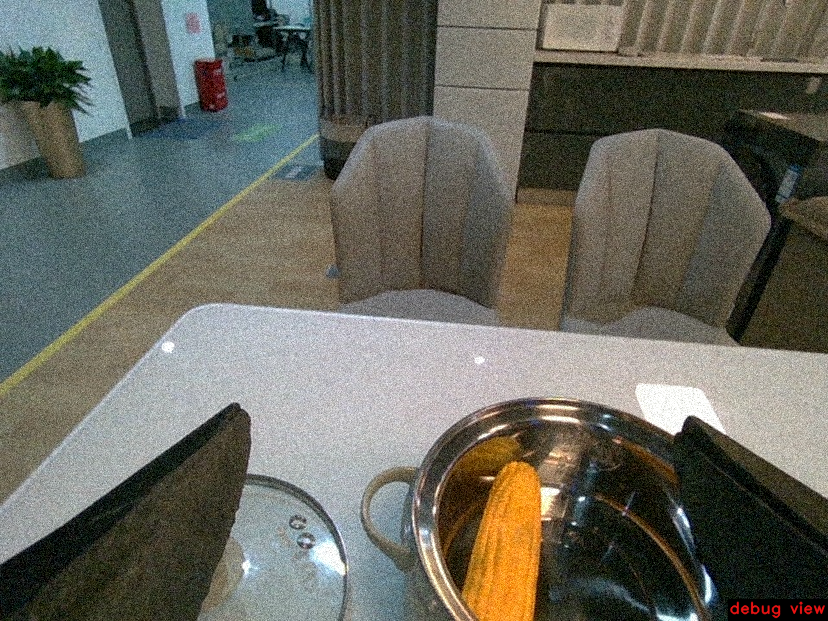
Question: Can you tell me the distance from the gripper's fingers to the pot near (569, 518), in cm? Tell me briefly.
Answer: approx 39.0cm

